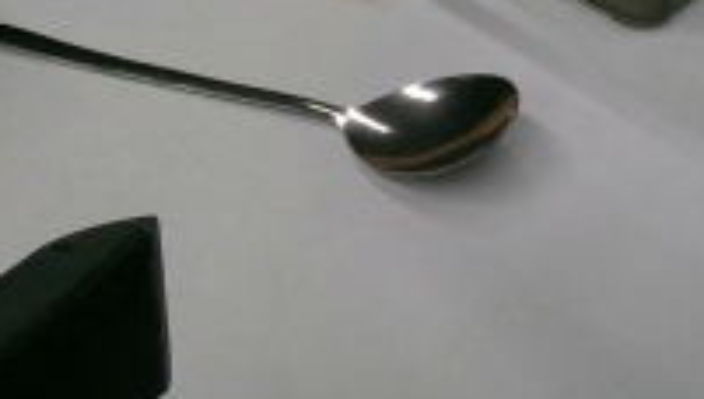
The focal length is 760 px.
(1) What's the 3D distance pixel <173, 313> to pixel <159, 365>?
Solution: 93 mm
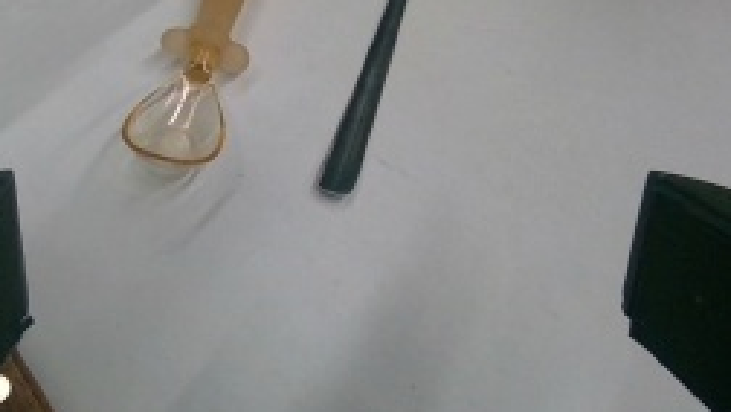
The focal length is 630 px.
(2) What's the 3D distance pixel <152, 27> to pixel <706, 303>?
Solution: 175 mm
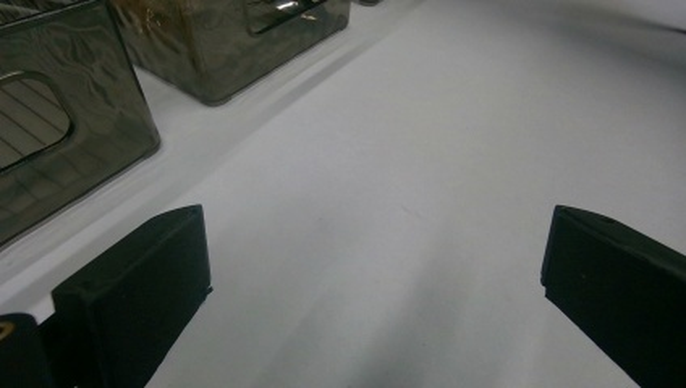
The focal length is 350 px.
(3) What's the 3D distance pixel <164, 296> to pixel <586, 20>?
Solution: 436 mm
